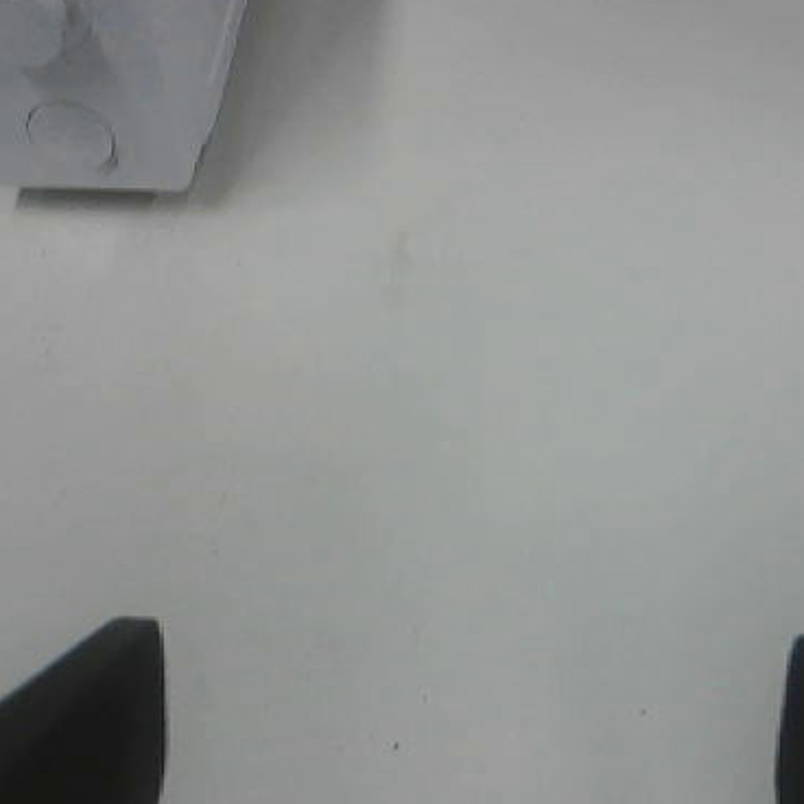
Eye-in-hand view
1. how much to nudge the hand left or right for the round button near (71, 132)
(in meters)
0.155 meters to the left or so.
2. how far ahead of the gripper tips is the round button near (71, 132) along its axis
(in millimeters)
Close to 343 millimeters.
